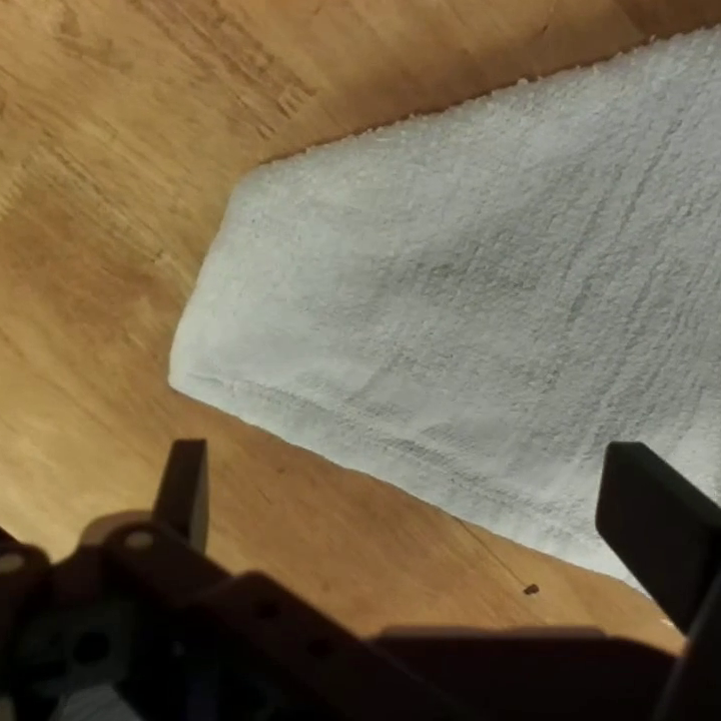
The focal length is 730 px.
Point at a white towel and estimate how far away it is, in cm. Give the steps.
Pixel: (508, 278)
Opposite edges: (538, 81), (538, 548)
Apparent span = 548 − 81 = 467 px
Physical span ≈ 17.0 cm
Distance = focal length × physical span / apparent span = 730 × 17.0 / 467 = 26.6 cm
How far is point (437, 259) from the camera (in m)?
0.250
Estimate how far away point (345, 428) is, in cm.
27.7
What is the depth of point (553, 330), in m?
0.256
